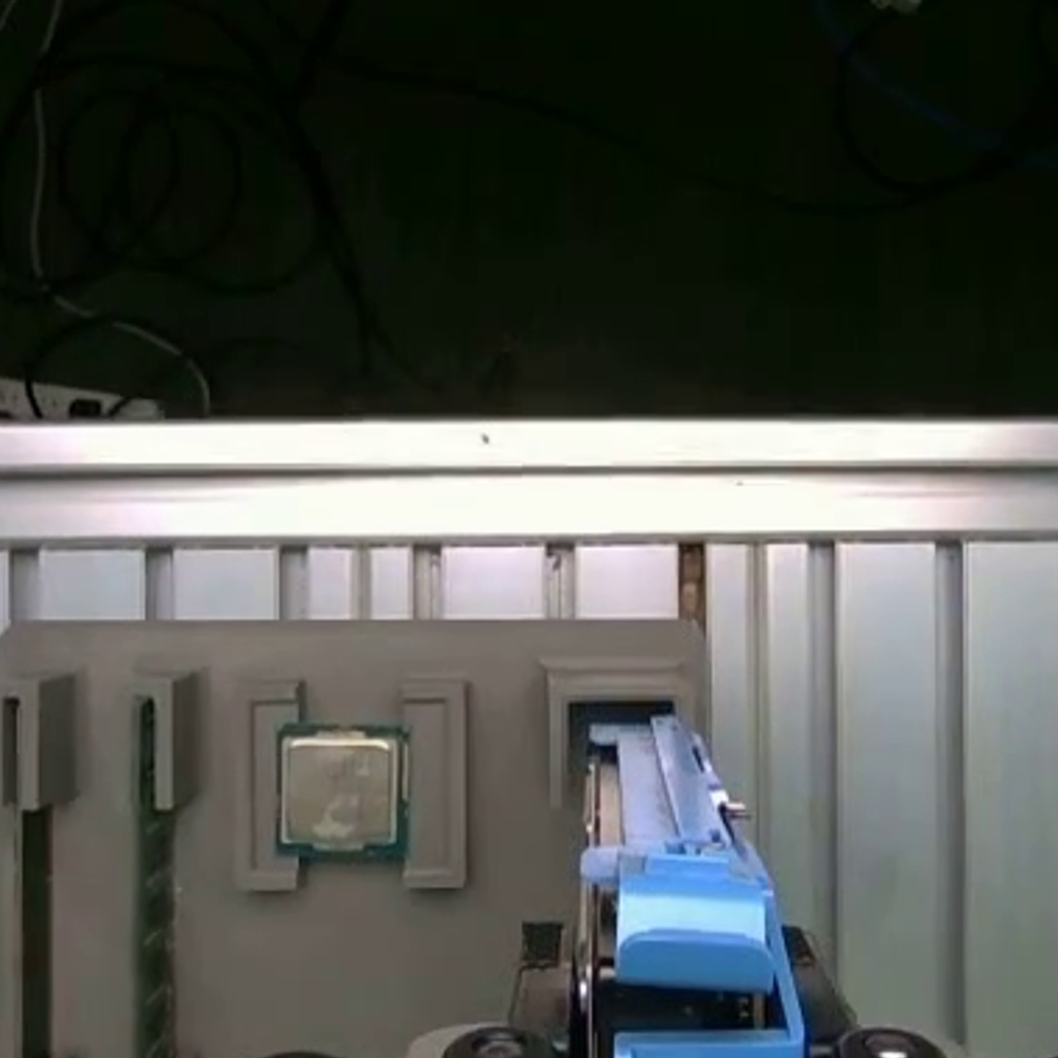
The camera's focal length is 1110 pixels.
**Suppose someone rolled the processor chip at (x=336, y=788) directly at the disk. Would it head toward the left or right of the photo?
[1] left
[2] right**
2

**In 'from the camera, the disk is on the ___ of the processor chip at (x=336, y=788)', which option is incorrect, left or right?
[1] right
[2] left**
2

